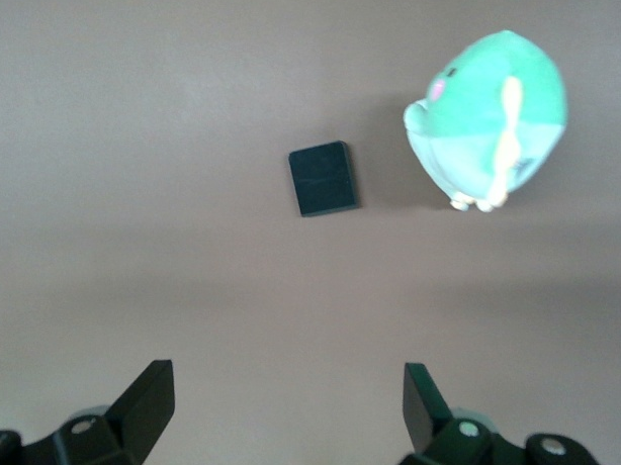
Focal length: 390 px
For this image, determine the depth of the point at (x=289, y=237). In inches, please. Looks like 20.4 inches.
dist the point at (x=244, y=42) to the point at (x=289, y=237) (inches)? Estimated: 9.7 inches.
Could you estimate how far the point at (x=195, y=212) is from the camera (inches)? I'd estimate 21.1 inches.
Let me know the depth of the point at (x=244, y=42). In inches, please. Close to 18.7 inches.
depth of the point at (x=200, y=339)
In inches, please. It's about 22.7 inches away.
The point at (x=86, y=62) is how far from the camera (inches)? Approximately 20.4 inches.
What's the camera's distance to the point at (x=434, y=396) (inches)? Close to 4.8 inches.
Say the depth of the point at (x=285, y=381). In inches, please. Approximately 22.3 inches.
